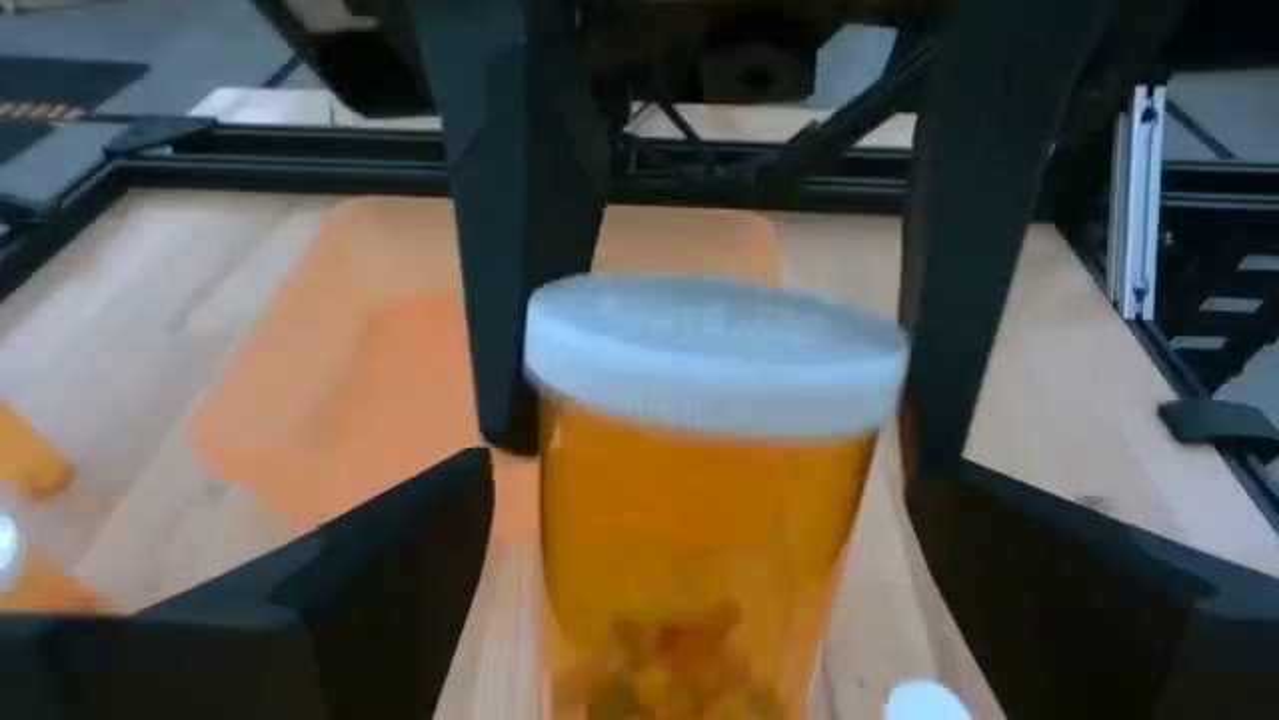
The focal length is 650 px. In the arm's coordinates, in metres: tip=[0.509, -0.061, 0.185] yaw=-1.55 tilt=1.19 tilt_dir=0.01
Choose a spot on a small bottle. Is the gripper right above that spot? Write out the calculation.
Small bottle: at (42, 589)
Spot straight below the gripper: (705, 479)
Gap right in the picture ≈ -0.227 m
Gap up in the picture ≈ 0.051 m (measured in the arm's xy plane; from this camera angle, the point appears below the landing spot)
Picture right, in the arm's axes = (cos(yaw), sin(yaw)) = (cos(-1.55), sin(-1.55)) = (0.021, -1.000)
Picture up, in the arm's axes = (-sin(yaw), cos(yaw)) = (1.000, 0.021)
Move = gap right · picture right + gap up · picture up = -0.227 · (0.021, -1.000) + 0.051 · (1.000, 0.021) = (0.046, 0.228) m
New position = tip + move = (0.509, -0.061) + (0.046, 0.228) = (0.555, 0.167) m
Length of the move = √(0.046² + 0.228²) = 0.233 m
Lined up (within 0.02 m)? 0.233 ≥ 0.02, so no
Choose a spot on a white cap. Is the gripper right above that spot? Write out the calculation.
White cap: at (700, 353)
Spot straight below the gripper: (705, 479)
Gap right in the picture ≈ -0.006 m
Gap up in the picture ≈ -0.023 m (measured in the arm's xy plane; from this camera angle, the point appears above the landing spot)
Picture right, in the arm's axes = (cos(yaw), sin(yaw)) = (cos(-1.55), sin(-1.55)) = (0.021, -1.000)
Picture up, in the arm's axes = (-sin(yaw), cos(yaw)) = (1.000, 0.021)
Move = gap right · picture right + gap up · picture up = -0.006 · (0.021, -1.000) + (-0.023) · (1.000, 0.021) = (-0.023, 0.006) m
New position = tip + move = (0.509, -0.061) + (-0.023, 0.006) = (0.486, -0.055) m
Length of the move = √((-0.023)² + 0.006²) = 0.024 m
Lined up (within 0.02 m)? 0.024 ≥ 0.02, so no
